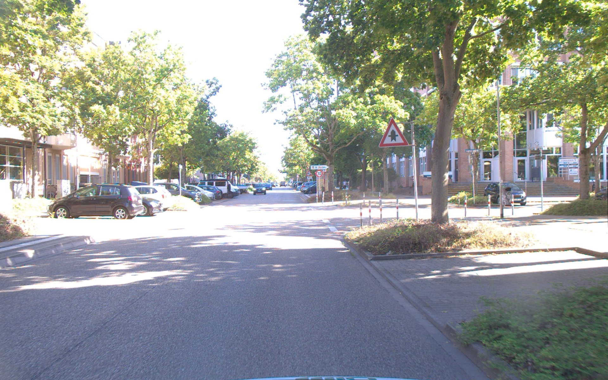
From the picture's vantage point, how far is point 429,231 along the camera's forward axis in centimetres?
1146

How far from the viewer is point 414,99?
151 feet

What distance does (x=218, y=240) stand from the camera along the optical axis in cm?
1411

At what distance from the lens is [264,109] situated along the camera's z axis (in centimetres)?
3893

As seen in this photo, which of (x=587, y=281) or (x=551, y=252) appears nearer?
(x=587, y=281)

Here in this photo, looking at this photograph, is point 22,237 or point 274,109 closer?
point 22,237

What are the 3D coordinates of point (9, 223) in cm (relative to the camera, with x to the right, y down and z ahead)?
(-862, 100, 1471)

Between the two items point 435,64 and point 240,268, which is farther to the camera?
point 435,64

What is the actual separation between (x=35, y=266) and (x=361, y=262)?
6.76 m

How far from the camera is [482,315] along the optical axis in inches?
204

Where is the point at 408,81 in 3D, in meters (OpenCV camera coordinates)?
(3.13, -3.17, 16.16)

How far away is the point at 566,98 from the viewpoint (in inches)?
815

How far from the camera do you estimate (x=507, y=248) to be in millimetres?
10648

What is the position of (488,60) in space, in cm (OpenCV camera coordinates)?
(480, -324, 1367)

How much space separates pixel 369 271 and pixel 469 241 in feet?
10.2

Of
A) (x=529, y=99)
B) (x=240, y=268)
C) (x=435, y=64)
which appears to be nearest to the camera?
(x=240, y=268)

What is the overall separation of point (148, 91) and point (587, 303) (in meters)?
28.0

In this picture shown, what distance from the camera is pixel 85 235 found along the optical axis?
15.4m

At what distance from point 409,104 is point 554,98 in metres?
22.8

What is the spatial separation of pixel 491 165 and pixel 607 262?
147 ft

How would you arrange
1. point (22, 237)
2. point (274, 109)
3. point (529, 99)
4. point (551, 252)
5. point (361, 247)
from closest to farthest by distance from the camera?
point (551, 252) < point (361, 247) < point (22, 237) < point (529, 99) < point (274, 109)

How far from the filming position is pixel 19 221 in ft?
50.4

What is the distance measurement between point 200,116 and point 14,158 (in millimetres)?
13942
